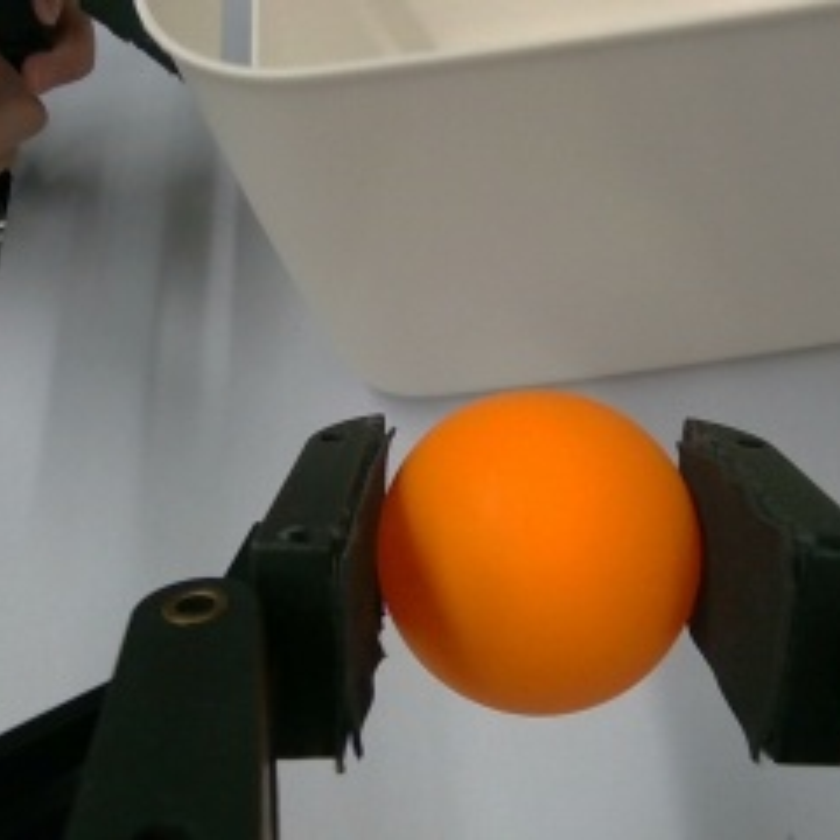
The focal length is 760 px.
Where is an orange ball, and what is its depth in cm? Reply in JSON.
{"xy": [537, 544], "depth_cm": 8.0}
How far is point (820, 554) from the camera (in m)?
0.069
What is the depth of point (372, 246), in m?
0.182
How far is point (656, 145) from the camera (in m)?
0.158
